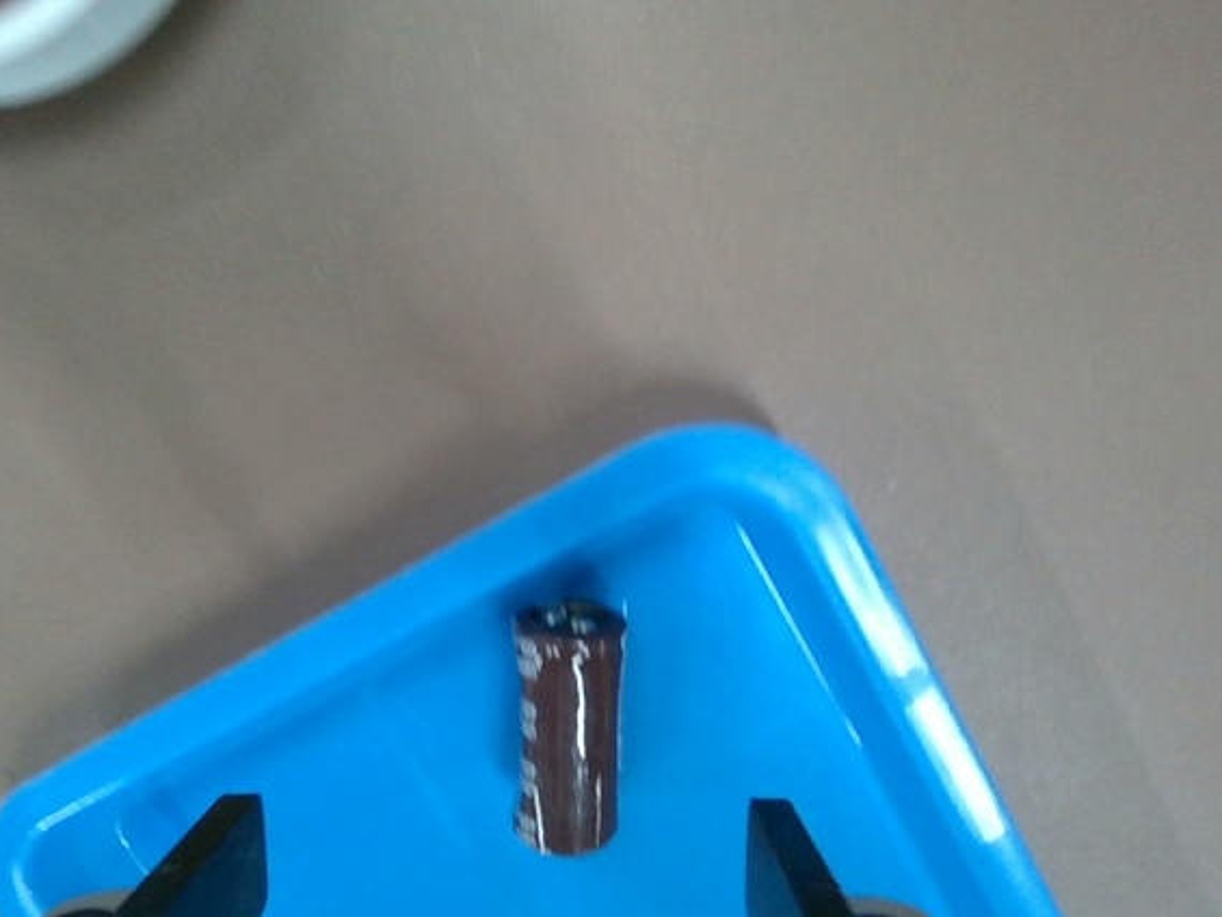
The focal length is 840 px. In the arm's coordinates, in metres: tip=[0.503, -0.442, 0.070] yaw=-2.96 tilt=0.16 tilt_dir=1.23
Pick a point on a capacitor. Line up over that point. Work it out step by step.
Capacitor: pixel (572, 725)
Spot straight below the gripper: (532, 729)
Gap right in the image ≈ 0.010 m
Gap up in the image ≈ 0.001 m
Image right, in the arm's axes = (cos(yaw), sin(yaw)) = (cos(-2.96), sin(-2.96)) = (-0.984, -0.181)
Image up, in the arm's axes = (-sin(yaw), cos(yaw)) = (0.181, -0.984)
Move = gap right × image right + gap up × image up = 0.010 × (-0.984, -0.181) + 0.001 × (0.181, -0.984) = (-0.010, -0.003) m
Target = tip + move = (0.503, -0.442) + (-0.010, -0.003) = (0.493, -0.445) m
Length of the move = √((-0.010)² + (-0.003)²) = 0.010 m
Lined up already (within 0.02 m)? 0.010 < 0.02, so yes
